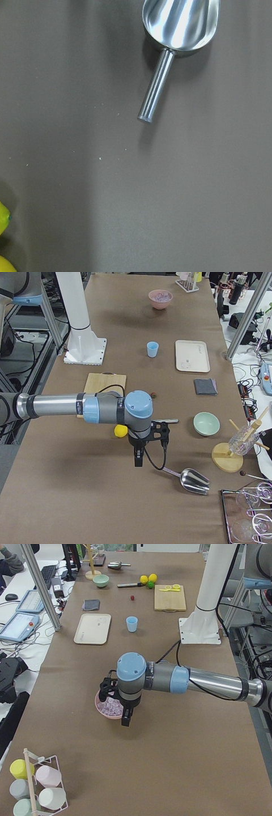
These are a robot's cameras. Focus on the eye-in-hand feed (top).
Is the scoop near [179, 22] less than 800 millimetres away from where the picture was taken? yes
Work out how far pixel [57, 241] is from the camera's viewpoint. 36.0 centimetres
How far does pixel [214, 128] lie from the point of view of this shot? 36.4 centimetres
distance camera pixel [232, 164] 36.4 centimetres
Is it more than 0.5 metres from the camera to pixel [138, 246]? no
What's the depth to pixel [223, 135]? 36.4 centimetres
